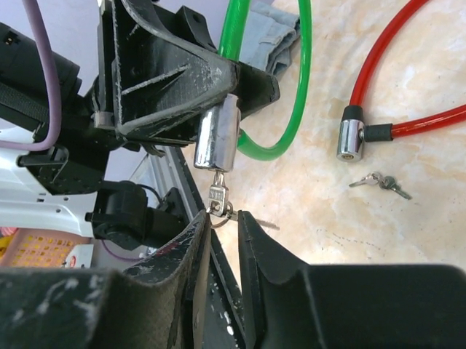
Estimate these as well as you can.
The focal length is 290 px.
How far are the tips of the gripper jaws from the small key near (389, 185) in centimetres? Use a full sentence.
The gap between the jaw tips and the small key near (389, 185) is about 19.3 centimeters.
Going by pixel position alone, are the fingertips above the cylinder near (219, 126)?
No.
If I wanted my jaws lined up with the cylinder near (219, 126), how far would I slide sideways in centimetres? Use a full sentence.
In the left-right direction, the cylinder near (219, 126) is displaced from the claw by 0.3 centimeters left.
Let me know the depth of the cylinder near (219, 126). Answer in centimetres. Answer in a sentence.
The camera's distance to the cylinder near (219, 126) comes out to 14.5 centimeters.
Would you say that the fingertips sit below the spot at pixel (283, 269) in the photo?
No.
